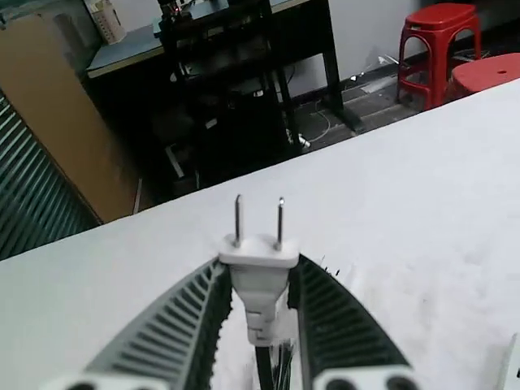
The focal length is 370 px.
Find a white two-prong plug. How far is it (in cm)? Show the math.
Location: (261, 260)
Edge pixels: (219, 256), (287, 278)
Size in pixels = sqrt((287 - 219)^2 + (278 - 256)^2) = 71 px
True size ≈ 2.4 cm
Depth = focal length * true size / size in pixels = 370 * 2.4 / 71 = 12.5 cm
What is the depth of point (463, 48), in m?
2.235
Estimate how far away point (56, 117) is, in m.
1.178
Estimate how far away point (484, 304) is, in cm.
29.0
